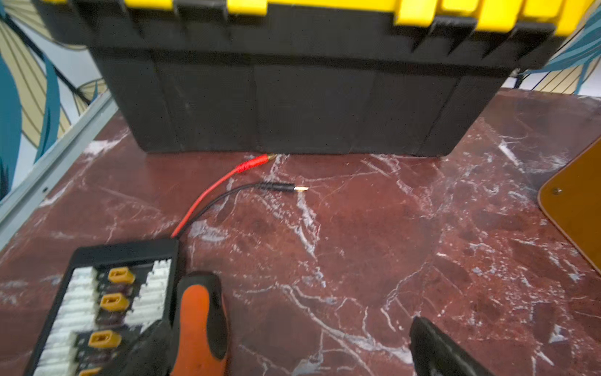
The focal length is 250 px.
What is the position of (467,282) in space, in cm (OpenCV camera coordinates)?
(12.8, 6.8, 19.5)

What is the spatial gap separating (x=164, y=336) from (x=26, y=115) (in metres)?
0.337

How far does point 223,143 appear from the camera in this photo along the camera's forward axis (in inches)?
9.34

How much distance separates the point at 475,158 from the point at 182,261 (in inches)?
12.57

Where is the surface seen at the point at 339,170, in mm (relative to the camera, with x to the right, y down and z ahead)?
(39, -16, 255)

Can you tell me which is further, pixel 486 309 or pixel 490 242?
pixel 490 242

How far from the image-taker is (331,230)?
0.690ft

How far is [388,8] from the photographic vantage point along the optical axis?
15.2cm

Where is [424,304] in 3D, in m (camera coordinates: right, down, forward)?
(0.088, 0.079, 0.180)

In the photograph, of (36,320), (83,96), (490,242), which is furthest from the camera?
(83,96)

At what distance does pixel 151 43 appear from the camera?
153 mm

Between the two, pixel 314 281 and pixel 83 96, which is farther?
pixel 83 96

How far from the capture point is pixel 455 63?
0.608ft

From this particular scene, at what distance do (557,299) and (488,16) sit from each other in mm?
199

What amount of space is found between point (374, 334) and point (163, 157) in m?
0.232

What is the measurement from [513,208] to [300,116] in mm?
224

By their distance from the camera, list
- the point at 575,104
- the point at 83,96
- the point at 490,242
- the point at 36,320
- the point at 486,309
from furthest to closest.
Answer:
the point at 575,104, the point at 83,96, the point at 490,242, the point at 486,309, the point at 36,320

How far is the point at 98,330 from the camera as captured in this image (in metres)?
0.132

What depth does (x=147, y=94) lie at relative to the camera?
0.188 meters

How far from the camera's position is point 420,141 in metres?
0.263

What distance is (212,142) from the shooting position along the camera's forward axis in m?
0.235

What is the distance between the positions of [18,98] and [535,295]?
51.9cm
